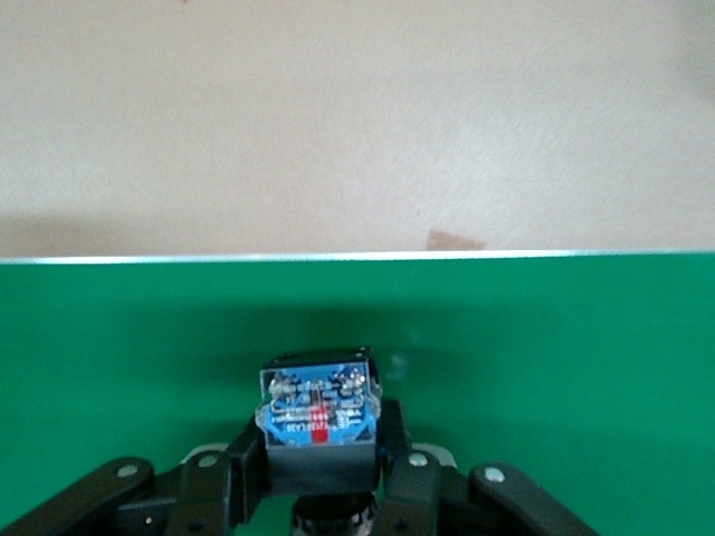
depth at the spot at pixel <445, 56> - 22 centimetres.
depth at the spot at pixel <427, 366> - 16 centimetres.
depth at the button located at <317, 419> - 13 centimetres.
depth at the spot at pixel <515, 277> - 15 centimetres.
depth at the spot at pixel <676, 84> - 21 centimetres.
